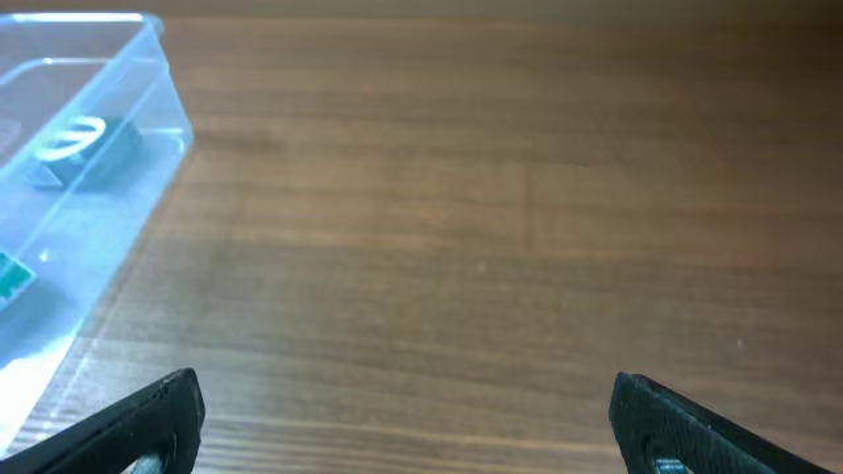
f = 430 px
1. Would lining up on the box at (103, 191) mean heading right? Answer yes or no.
No.
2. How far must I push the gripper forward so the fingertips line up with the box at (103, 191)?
0.179 metres.
